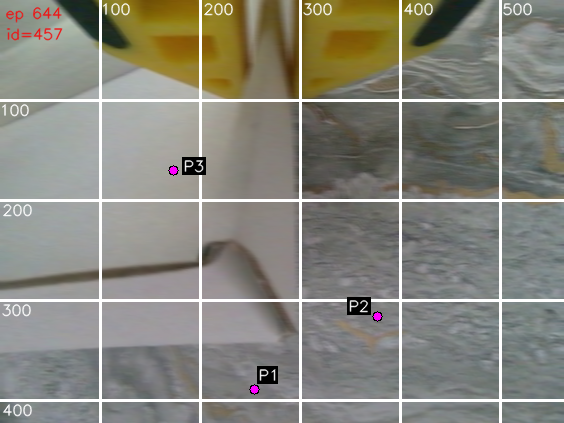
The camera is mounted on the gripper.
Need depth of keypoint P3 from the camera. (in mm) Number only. 122
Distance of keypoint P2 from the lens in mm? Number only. 112
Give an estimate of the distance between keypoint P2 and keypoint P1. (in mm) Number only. 52
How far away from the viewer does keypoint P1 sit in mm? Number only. 123
